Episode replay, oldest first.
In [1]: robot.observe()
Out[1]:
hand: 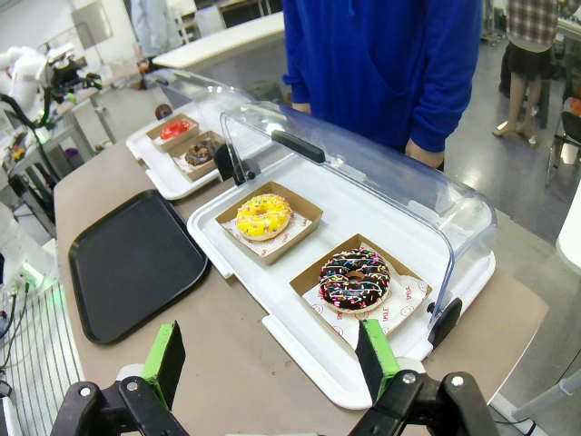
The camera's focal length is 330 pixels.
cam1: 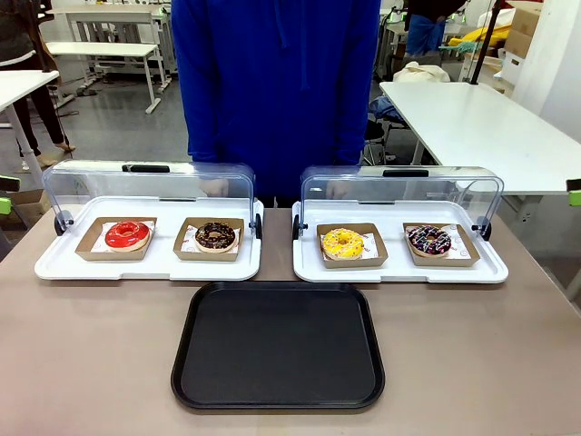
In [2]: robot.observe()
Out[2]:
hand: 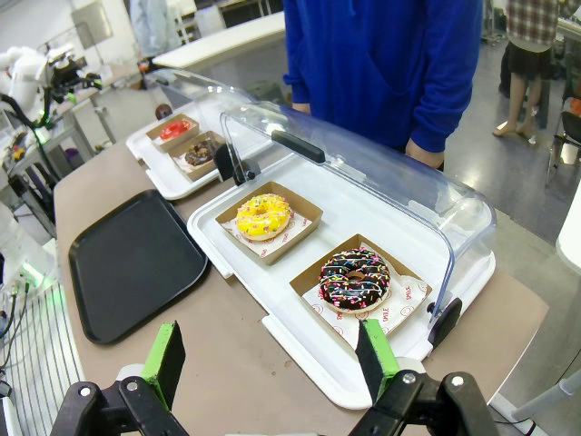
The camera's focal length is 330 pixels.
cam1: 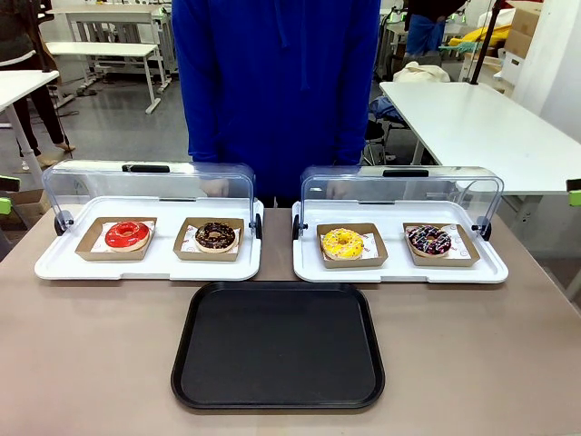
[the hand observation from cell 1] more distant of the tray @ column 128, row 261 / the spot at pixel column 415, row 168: the tray @ column 128, row 261
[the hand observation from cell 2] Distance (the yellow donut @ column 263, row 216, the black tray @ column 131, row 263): 0.28 m
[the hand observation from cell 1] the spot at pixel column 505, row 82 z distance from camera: 2.11 m
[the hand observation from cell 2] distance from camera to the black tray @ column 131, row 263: 0.58 m
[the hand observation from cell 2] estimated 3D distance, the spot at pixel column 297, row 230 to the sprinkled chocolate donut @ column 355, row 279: 0.15 m
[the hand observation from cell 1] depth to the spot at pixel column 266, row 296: 0.47 m
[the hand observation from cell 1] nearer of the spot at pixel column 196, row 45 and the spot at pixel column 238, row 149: the spot at pixel column 238, row 149
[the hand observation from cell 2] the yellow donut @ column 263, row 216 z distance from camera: 0.54 m
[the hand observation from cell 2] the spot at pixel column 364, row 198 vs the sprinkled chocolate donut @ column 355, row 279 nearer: the sprinkled chocolate donut @ column 355, row 279
